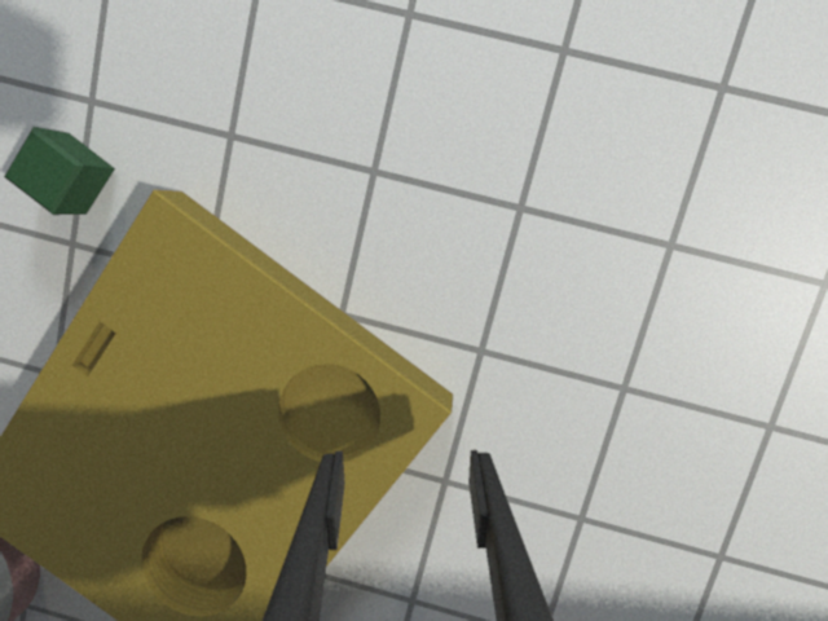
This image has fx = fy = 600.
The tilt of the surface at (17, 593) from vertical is 1°.
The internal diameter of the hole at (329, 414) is 3 cm.
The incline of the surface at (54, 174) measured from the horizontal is 0°.
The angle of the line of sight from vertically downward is 11°.
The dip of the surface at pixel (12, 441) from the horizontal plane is 0°.
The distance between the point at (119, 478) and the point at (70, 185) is 10 cm.
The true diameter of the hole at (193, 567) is 4 cm.
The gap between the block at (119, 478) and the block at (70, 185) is 2 cm.
